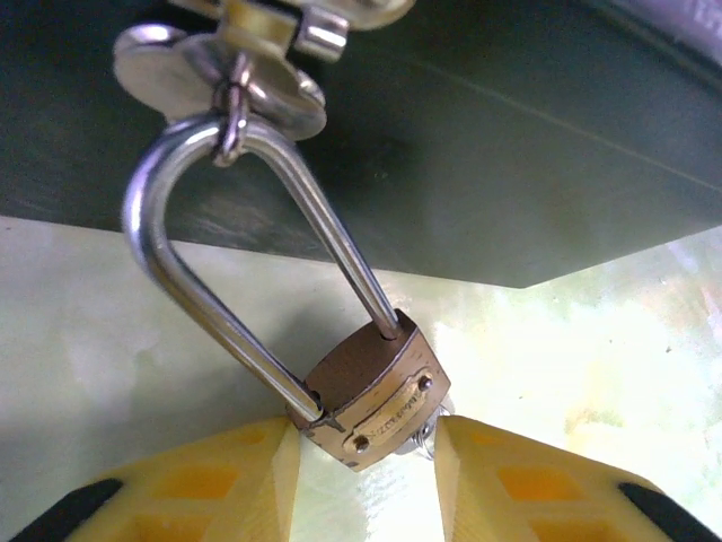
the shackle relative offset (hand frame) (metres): left by 0.019, then up by 0.062, then back by 0.020
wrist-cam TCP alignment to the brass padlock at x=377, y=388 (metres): right by 0.002, then up by 0.014
